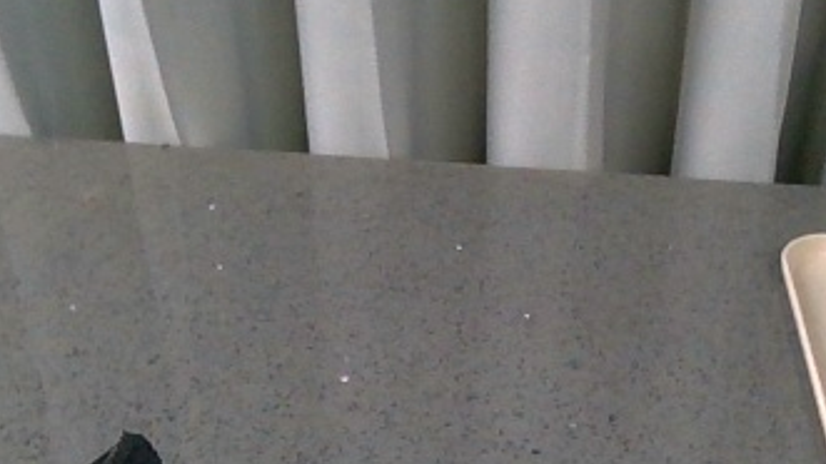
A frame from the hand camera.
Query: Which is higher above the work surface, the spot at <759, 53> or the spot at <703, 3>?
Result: spot at <703, 3>
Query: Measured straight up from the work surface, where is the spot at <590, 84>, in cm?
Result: 6.4
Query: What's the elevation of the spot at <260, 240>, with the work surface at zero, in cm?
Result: 0.0
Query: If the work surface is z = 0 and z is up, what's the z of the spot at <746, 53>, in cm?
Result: 9.2
